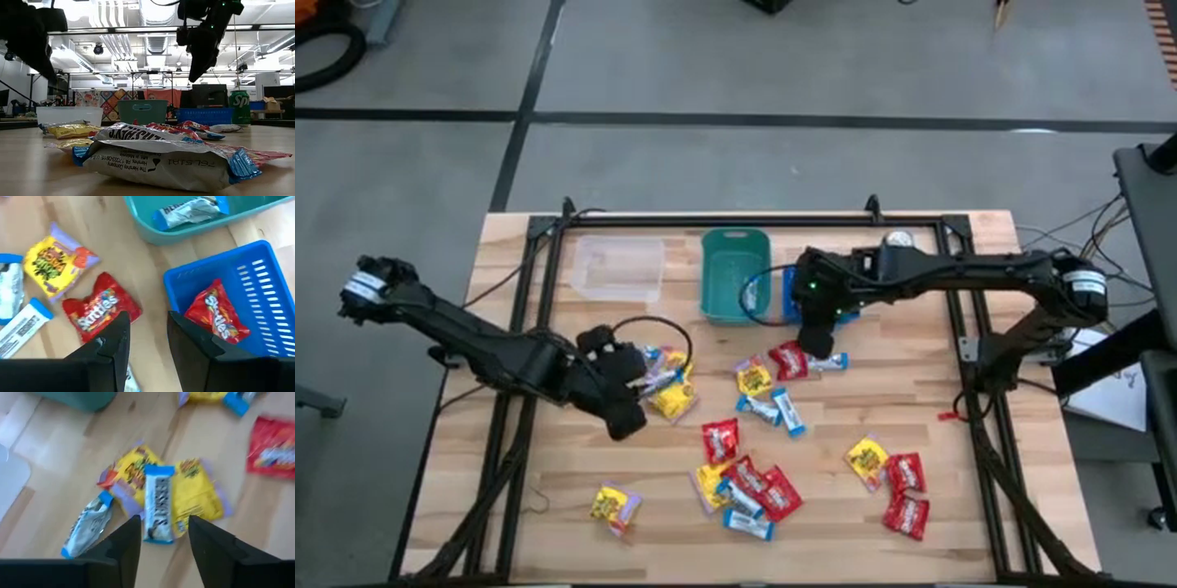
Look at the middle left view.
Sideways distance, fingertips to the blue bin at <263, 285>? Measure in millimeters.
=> 128 to the right
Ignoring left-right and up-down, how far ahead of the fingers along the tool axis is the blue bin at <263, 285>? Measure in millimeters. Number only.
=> 95
